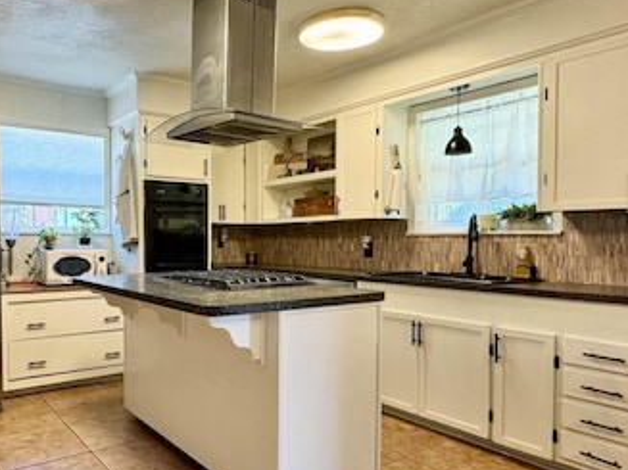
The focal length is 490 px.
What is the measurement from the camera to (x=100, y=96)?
14.4 ft

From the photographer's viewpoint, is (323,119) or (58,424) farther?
(323,119)

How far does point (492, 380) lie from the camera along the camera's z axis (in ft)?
9.77

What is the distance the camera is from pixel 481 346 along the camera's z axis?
3.01 m

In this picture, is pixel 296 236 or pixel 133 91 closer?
pixel 133 91

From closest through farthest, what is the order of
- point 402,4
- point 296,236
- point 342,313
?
point 342,313 < point 402,4 < point 296,236

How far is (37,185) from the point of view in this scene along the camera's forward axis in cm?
392

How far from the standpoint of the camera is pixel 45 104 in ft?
13.1

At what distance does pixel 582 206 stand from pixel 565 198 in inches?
3.8

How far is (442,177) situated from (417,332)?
1.29 metres

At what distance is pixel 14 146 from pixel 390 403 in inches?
142

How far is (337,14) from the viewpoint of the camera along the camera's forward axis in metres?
3.05

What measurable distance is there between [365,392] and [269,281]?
0.70m

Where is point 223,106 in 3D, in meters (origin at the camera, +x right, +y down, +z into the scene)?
(-0.51, -0.69, 2.62)

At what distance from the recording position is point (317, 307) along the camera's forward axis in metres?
2.06

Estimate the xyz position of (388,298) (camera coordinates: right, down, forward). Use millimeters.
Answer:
(436, 419, 3403)

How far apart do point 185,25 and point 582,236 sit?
2744 millimetres

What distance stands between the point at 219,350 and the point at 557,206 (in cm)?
207

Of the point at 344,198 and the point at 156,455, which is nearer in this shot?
the point at 156,455

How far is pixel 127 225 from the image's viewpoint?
3.94 metres

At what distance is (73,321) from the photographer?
3469 mm

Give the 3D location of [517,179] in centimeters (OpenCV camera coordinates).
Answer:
(125, -35, 364)

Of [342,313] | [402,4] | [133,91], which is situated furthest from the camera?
[133,91]
